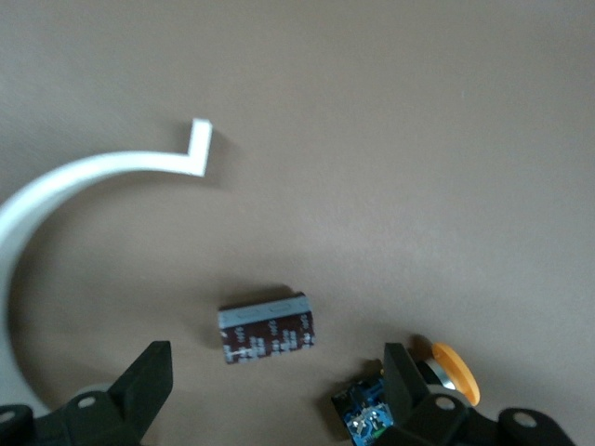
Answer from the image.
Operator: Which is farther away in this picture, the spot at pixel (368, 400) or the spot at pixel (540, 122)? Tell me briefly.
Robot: Farther: the spot at pixel (540, 122)
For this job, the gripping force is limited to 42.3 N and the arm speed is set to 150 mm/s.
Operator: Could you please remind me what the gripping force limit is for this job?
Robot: The gripping force limit is 42.3 N.
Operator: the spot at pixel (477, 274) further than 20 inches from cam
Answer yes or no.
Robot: no
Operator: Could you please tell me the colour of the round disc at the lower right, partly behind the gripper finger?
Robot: The round disc is orange.
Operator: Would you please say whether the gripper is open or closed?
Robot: It is open.
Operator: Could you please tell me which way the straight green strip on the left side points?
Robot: The strip on the left is actually white and curved, rather than straight and green.
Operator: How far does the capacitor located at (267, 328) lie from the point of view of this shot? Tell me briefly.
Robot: Close to 7 inches.
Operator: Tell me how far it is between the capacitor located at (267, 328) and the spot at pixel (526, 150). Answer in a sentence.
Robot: My estimate is 8 inches.
